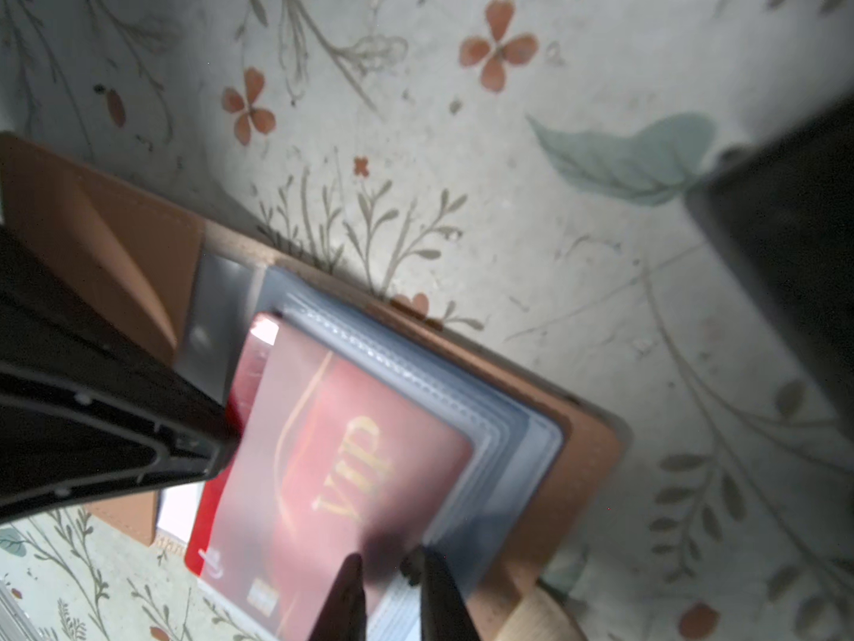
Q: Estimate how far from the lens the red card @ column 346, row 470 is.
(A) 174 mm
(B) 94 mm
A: B
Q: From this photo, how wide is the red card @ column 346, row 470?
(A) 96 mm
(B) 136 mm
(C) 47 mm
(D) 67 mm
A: C
